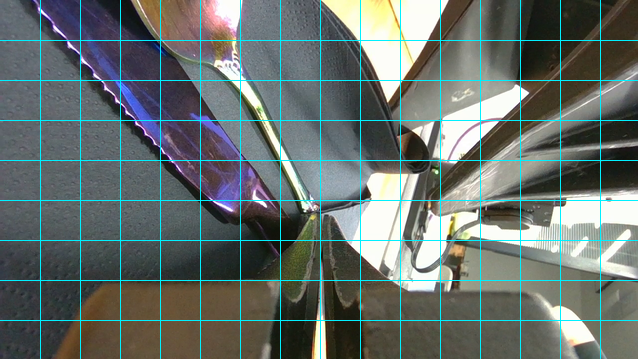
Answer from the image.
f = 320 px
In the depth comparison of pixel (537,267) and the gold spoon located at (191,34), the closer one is the gold spoon located at (191,34).
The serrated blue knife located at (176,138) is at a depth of 8.3 cm.
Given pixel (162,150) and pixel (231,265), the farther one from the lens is pixel (231,265).
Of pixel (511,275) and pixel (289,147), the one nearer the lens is pixel (289,147).
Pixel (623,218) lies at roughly 32.3 cm from the camera.
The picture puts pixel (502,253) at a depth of 402.2 cm.
